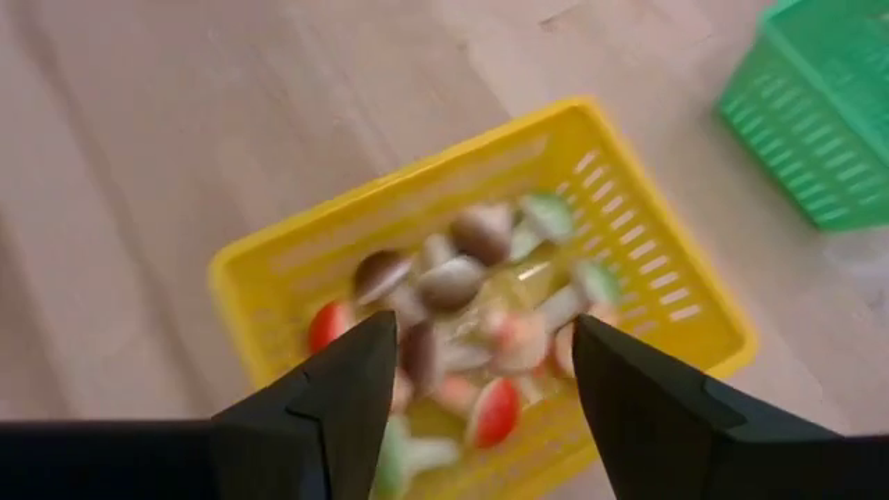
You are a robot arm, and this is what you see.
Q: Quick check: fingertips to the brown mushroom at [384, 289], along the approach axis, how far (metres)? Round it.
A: approximately 0.07 metres
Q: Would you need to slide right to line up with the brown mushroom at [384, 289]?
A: no
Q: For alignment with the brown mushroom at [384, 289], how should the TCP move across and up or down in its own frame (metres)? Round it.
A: left by 0.04 metres; down by 0.02 metres
